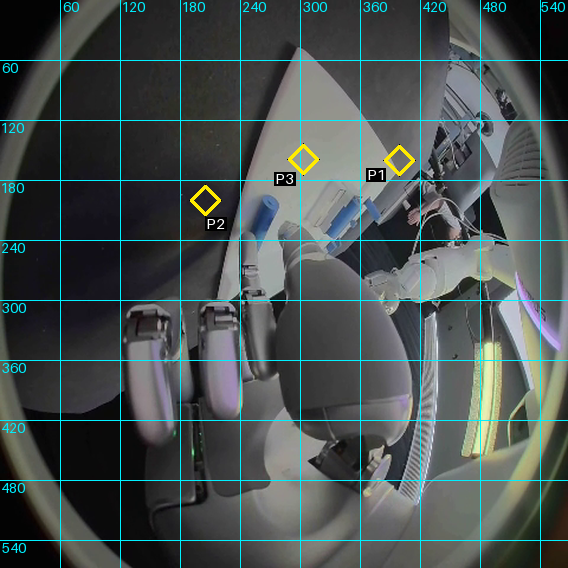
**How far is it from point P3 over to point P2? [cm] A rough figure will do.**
8 centimeters.

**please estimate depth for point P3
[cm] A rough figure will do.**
11 centimeters.

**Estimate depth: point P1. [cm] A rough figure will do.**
24 centimeters.

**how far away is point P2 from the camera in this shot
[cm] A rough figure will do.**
9 centimeters.

